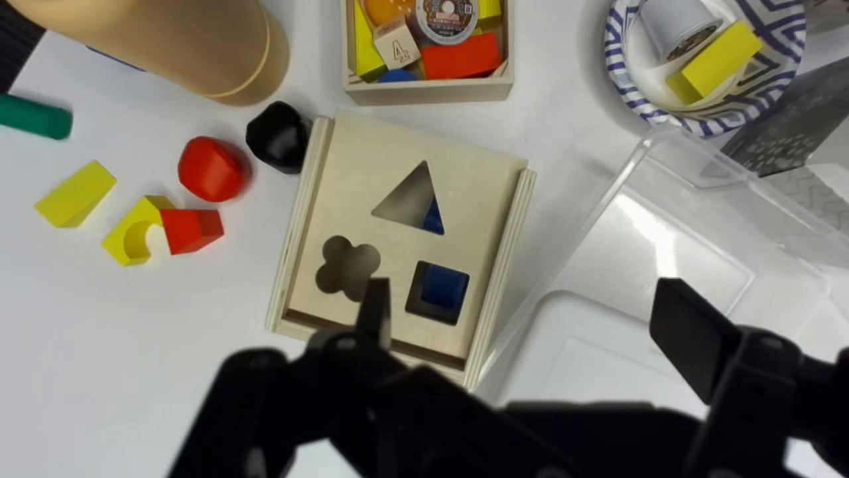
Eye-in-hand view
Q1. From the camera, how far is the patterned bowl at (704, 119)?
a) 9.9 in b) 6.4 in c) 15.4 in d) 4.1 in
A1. c) 15.4 in

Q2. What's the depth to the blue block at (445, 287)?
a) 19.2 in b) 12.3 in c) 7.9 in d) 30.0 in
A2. b) 12.3 in

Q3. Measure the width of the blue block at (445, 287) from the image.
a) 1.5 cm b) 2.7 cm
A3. b) 2.7 cm

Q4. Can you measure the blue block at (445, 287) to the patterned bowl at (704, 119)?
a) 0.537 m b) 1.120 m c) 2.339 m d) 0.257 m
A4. d) 0.257 m

